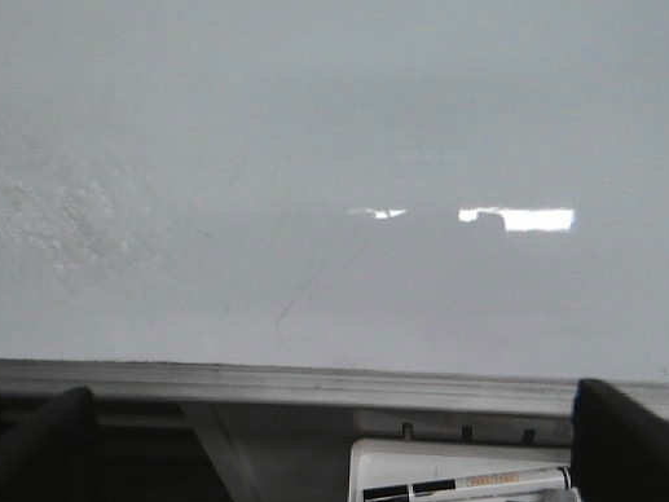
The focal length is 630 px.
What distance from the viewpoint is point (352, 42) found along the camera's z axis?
293mm

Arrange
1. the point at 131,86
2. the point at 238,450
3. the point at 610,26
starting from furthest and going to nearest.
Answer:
the point at 238,450
the point at 131,86
the point at 610,26

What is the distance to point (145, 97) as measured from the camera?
0.311 metres

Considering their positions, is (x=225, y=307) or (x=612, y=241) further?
(x=225, y=307)

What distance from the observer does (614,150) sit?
281 millimetres

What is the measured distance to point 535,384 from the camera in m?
0.300

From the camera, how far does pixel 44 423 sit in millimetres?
97

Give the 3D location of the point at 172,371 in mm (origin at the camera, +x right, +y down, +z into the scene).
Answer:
(-84, 63, 329)

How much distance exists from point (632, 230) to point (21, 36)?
30.4cm

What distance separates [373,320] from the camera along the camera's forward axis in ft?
1.015

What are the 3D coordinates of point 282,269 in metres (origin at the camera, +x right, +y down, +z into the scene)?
(-0.026, 0.009, 0.313)

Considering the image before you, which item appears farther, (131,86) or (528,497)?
(528,497)

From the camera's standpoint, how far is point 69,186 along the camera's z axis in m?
0.325

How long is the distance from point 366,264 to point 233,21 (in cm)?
13.1

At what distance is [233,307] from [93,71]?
0.134 meters

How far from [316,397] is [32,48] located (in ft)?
0.729

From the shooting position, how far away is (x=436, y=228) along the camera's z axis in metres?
0.299

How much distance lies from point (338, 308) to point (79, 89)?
16.7cm

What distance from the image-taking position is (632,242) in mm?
285

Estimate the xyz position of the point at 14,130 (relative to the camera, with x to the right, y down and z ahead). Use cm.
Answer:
(-16.2, -6.1, 32.4)

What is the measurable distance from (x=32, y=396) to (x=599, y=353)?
28.8 cm

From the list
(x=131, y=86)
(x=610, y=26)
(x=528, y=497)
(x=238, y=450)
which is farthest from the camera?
(x=238, y=450)

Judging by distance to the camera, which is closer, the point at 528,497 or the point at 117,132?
the point at 117,132
